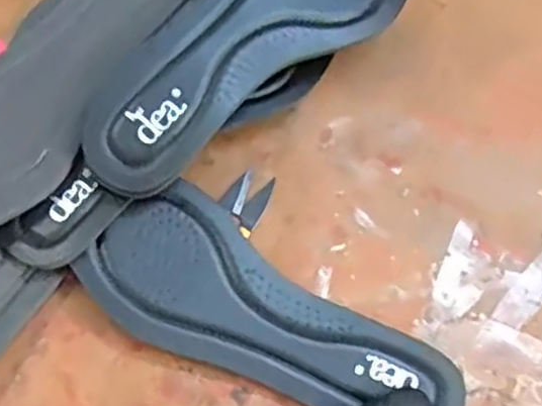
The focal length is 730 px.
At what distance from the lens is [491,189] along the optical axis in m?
0.42

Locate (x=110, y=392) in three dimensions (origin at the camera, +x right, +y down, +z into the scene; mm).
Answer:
(-80, 94, 351)

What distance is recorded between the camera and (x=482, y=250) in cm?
40.7

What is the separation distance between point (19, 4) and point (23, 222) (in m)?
0.16

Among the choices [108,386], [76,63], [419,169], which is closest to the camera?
[108,386]

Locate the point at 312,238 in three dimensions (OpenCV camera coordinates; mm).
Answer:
(22, 20, 399)

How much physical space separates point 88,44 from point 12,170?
85 mm

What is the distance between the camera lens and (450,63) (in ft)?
1.50

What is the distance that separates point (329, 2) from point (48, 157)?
17.2 cm

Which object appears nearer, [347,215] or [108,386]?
[108,386]

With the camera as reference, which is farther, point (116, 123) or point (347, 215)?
point (347, 215)

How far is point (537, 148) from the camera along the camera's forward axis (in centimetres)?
43.8

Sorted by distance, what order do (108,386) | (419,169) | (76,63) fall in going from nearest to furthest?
(108,386), (76,63), (419,169)

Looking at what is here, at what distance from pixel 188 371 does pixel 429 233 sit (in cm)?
15.4

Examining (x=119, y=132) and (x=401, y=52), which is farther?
(x=401, y=52)

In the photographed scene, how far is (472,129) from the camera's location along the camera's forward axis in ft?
1.45

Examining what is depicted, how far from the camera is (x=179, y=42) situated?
1.211ft

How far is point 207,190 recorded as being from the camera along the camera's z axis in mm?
395

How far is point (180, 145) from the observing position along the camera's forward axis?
14.14 inches

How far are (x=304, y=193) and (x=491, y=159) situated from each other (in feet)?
0.37

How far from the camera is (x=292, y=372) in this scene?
36.1 cm

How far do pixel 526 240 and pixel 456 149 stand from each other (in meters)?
0.07

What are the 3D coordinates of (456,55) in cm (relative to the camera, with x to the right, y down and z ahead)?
(11.2, -8.9, 46.1)
